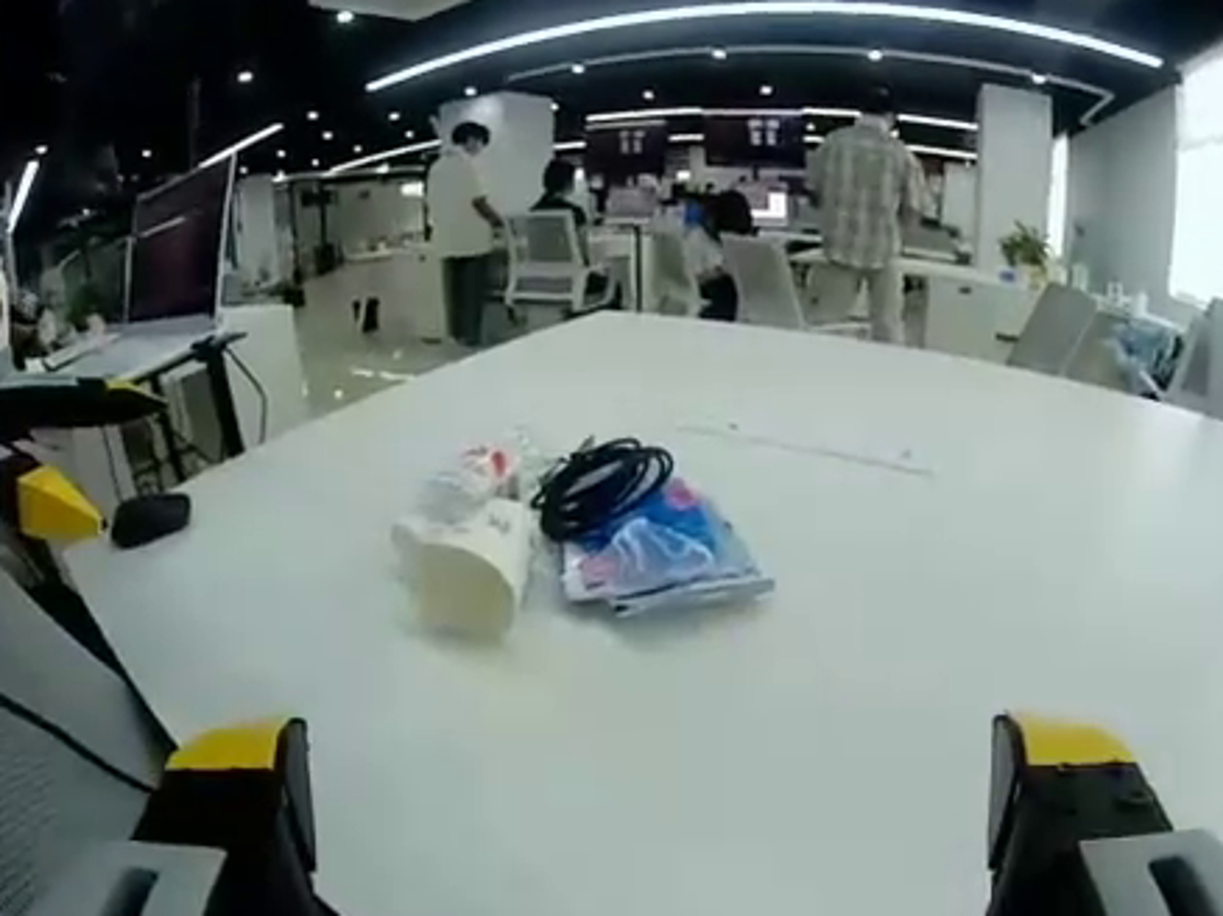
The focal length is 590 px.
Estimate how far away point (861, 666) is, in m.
0.320
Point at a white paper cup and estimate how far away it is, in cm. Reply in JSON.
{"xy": [470, 568], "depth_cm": 32.9}
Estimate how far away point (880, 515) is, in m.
0.481
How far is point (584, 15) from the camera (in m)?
3.599
